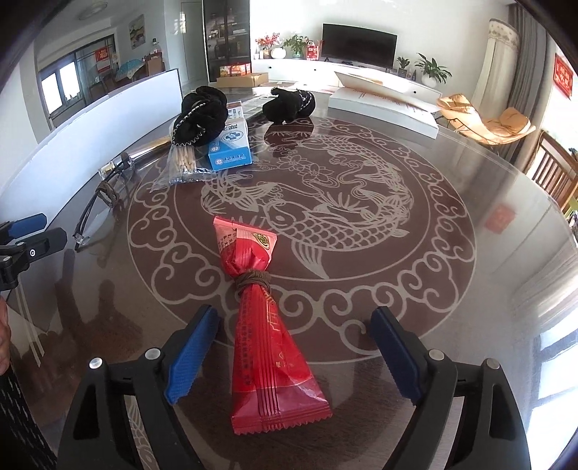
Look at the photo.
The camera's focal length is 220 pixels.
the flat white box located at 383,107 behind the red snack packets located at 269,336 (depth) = 8.8 in.
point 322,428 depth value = 3.3 in.
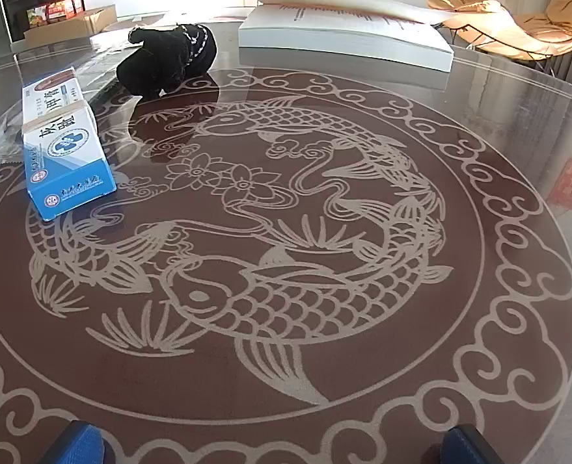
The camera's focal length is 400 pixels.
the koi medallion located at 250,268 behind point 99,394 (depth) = 1.7 in.
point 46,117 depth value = 8.0 in.
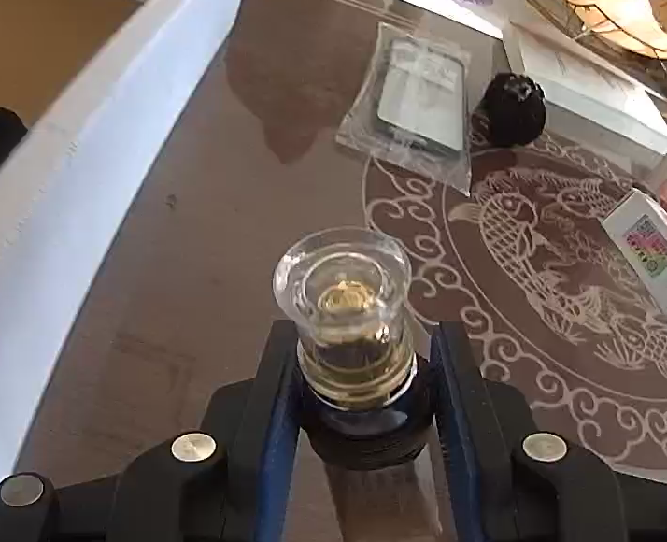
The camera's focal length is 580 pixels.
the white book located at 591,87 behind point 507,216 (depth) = 6.8 in.
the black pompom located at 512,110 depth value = 16.6 in.
